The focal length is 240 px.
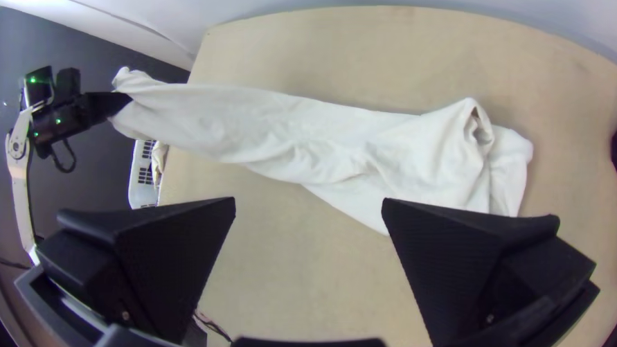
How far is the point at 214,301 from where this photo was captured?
492 mm

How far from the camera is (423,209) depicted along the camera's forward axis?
0.247 feet

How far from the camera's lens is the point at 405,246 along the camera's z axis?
0.088 m

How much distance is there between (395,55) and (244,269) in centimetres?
46.0

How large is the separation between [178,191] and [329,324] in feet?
1.673

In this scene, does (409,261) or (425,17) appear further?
(425,17)

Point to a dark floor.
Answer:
[19, 61]

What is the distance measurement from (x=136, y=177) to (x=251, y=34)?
2.909ft

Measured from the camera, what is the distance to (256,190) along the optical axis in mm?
420

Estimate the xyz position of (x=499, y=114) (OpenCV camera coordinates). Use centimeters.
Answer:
(23.6, -6.3, 21.6)

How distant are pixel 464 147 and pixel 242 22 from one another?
56.1cm

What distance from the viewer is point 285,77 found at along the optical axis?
39.9 cm

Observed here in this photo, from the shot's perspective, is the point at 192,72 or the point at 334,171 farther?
the point at 192,72

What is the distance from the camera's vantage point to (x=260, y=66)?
0.438 metres

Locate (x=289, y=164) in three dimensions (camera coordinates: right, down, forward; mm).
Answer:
(-27, -13, 336)

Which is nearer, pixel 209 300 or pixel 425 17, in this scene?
pixel 425 17

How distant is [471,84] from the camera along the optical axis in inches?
9.29

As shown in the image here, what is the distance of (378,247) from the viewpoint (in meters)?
0.298
